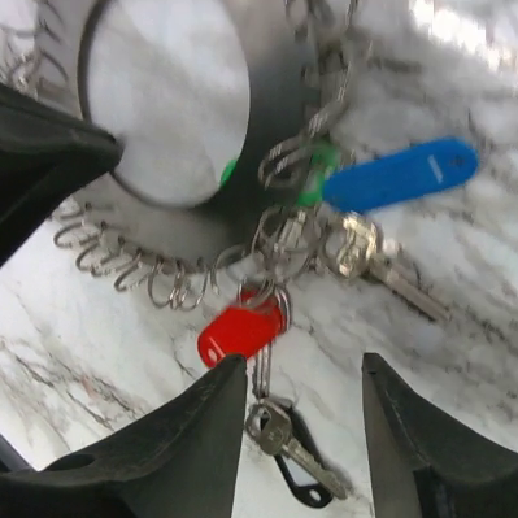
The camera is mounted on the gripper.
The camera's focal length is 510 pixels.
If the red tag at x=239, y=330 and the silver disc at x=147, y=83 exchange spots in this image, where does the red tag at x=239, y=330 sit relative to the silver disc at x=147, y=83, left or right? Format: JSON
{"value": "left"}
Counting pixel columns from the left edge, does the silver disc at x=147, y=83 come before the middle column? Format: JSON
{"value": "yes"}
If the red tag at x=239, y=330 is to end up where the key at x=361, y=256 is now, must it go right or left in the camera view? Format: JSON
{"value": "right"}
